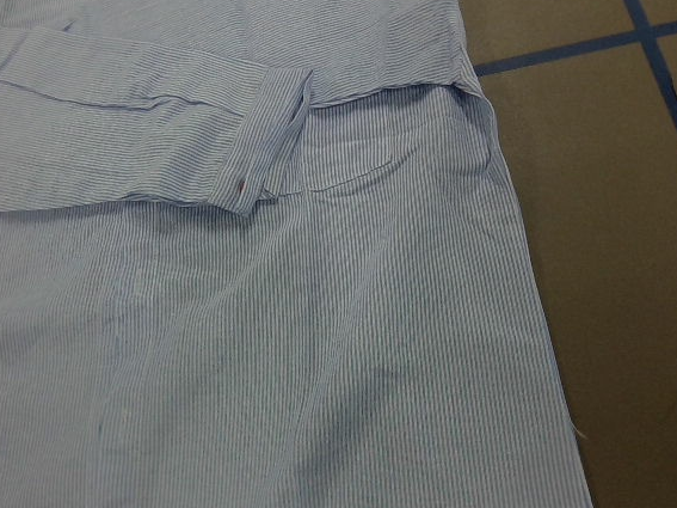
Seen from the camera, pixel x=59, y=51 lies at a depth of 46.3 centimeters.
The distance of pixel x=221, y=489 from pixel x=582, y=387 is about 21.2 centimeters.
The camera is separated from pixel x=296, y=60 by 41.3 centimeters.
